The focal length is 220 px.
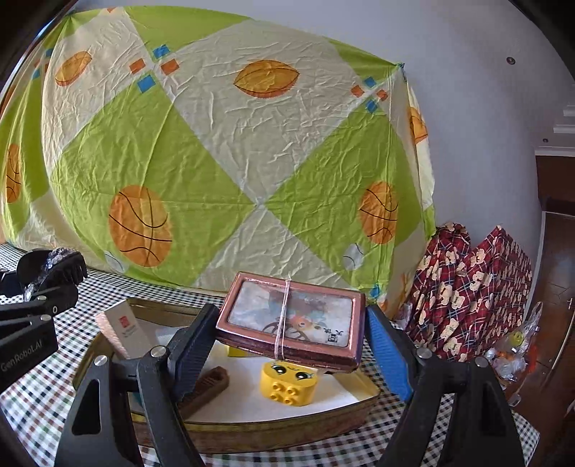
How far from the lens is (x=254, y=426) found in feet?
0.40

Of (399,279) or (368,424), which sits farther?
(399,279)

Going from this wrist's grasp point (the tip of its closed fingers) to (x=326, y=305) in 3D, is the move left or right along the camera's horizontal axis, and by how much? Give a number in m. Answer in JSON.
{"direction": "right", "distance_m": 0.017}

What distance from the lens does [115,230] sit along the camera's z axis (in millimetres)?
347

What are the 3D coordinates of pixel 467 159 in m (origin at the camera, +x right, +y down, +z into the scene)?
(0.736, -0.363, 0.639)

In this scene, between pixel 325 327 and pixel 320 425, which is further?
pixel 320 425

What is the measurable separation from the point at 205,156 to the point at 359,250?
41.2 centimetres

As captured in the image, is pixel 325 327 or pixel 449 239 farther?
pixel 449 239

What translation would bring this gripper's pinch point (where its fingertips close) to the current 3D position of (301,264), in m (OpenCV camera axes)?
(0.024, 0.002, 0.360)

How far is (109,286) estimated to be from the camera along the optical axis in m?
0.33

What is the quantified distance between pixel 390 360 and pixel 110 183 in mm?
506

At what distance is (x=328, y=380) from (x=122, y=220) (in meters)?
0.46

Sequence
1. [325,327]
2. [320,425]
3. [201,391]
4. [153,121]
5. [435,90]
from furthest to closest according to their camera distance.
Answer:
[435,90] > [153,121] > [201,391] > [320,425] > [325,327]

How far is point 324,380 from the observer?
0.25 m

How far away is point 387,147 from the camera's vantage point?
1.706 feet

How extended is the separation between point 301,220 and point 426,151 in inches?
17.63

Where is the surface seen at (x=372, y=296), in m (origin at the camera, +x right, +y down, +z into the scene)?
(0.221, 0.133, 0.557)

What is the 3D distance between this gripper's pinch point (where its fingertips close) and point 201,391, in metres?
0.14

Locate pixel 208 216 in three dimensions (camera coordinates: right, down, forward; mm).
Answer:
(-159, -61, 409)

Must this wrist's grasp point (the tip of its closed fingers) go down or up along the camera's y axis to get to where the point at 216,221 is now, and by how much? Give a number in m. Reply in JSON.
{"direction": "up", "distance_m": 0.087}

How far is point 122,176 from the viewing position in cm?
33.2

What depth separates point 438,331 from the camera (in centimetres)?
57.5

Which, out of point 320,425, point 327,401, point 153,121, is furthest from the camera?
point 153,121

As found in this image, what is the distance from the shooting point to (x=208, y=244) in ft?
1.38

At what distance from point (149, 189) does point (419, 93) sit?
866 mm

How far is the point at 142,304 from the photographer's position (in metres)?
0.25

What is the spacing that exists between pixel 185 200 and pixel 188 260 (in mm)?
119
